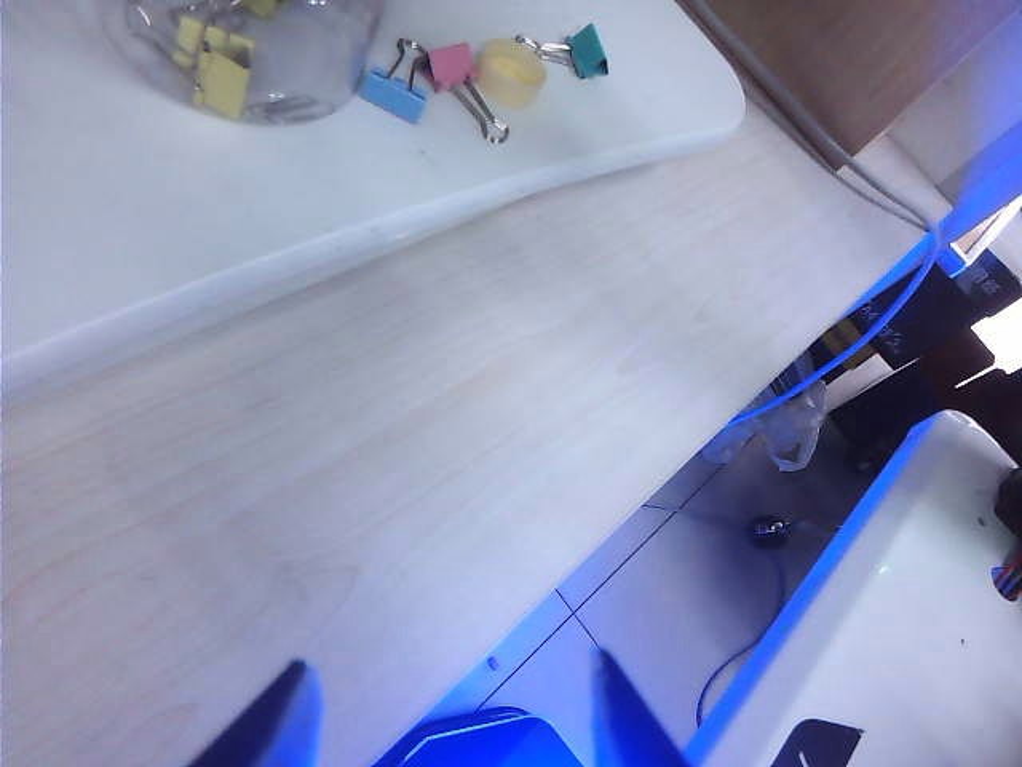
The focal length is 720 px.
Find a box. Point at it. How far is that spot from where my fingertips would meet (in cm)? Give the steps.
Where the fingertips would meet: at (453, 676), depth ≈ 9.5 cm
Box: at (296, 72), depth ≈ 29.3 cm
Forward = object depth − fingertip depth = 29.3 − 9.5 = 19.8 cm
Right of the fingertips ≈ -8.3 cm
Down from the fingertips ≈ -16.4 cm
Straight-line distance = √(forward² + right² + down²) = √(19.8² + (-8.3)² + (-16.4)²) = 27.0 cm
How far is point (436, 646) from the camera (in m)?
0.271
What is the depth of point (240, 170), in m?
0.260
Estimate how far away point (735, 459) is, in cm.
140.5
